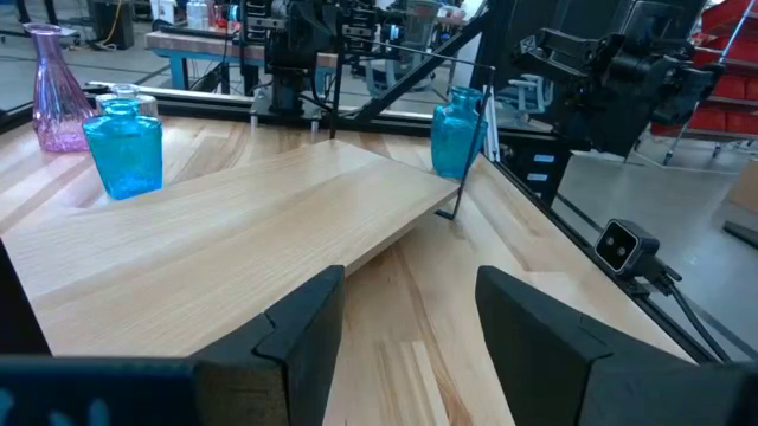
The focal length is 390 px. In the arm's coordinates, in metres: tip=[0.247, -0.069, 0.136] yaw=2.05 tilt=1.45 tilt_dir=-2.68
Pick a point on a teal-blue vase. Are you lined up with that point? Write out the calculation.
Teal-blue vase: at (122, 131)
Going straight down, the gripper lands: below the image
Gap right in the image ≈ -0.259 m
Gap up in the image ≈ 0.279 m
Image right, in the arm's axes = (cos(yaw), sin(yaw)) = (cos(2.05), sin(2.05)) = (-0.461, 0.887)
Image up, in the arm's axes = (-sin(yaw), cos(yaw)) = (-0.887, -0.461)
Move = gap right * image right + gap up * image up = -0.259 * (-0.461, 0.887) + 0.279 * (-0.887, -0.461) = (-0.128, -0.358) m
Goal = tip + move = (0.247, -0.069) + (-0.128, -0.358) = (0.119, -0.427) m
Length of the move = sqrt((-0.128)^2 + (-0.358)^2) = 0.380 m
Lined up (within 0.02 m)? 0.380 >= 0.02, so no
